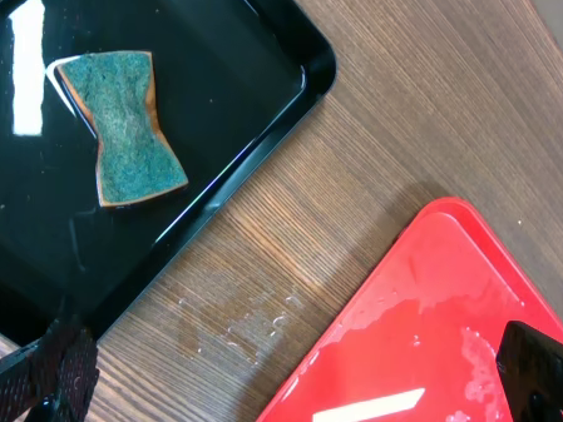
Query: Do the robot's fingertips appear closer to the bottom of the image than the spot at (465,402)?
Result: No.
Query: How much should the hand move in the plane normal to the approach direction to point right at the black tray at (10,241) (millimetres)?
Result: To center the black tray at (10,241) on the tool axis, the gripper moves 177 mm left and 60 mm down.
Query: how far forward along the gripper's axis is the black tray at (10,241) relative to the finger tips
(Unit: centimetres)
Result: Something like 14.2 cm.
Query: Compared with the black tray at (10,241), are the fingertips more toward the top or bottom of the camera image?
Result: The fingertips are closer to the bottom edge than the black tray at (10,241).
